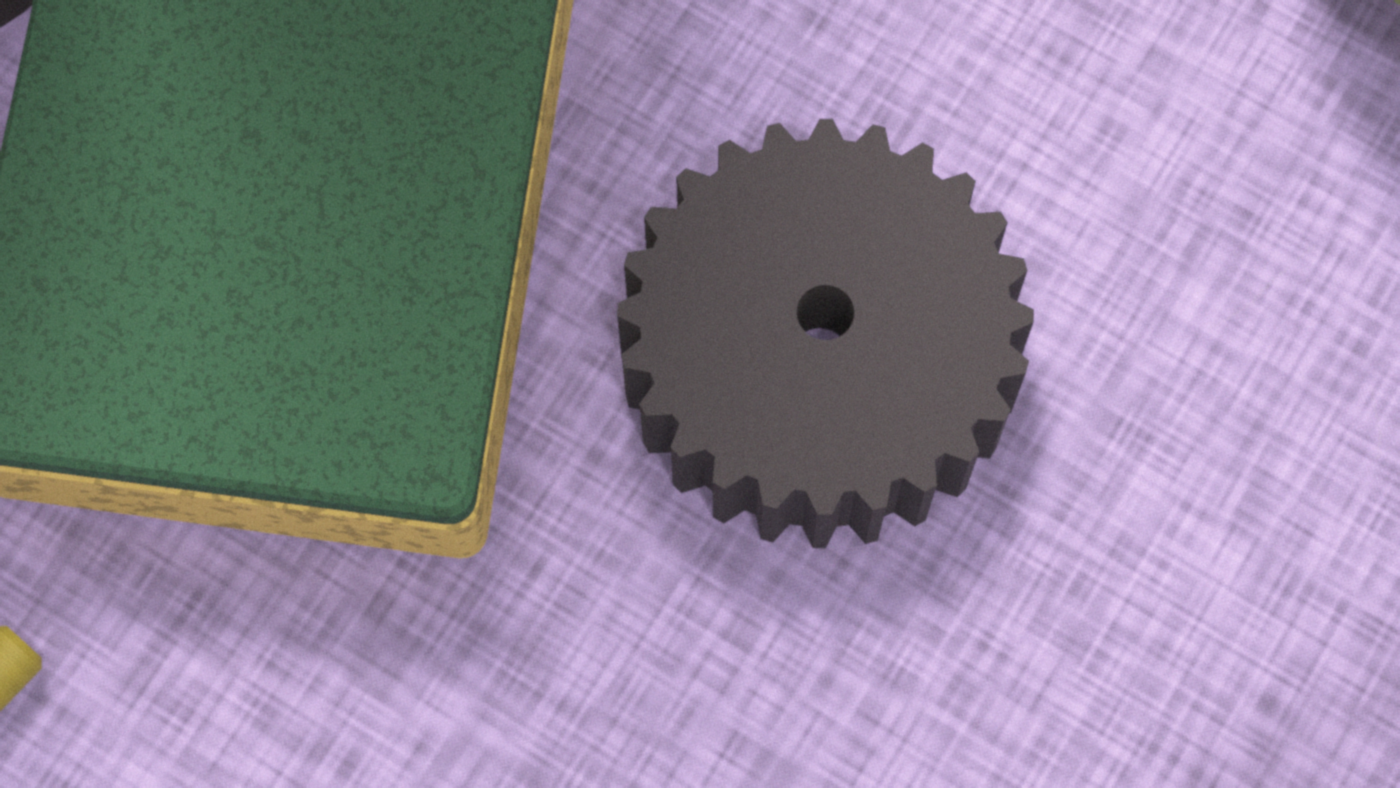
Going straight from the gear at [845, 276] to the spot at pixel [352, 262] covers 0.06 m.
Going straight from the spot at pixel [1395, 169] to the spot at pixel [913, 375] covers 0.08 m.
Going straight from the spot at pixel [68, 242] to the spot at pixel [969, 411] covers 0.12 m.
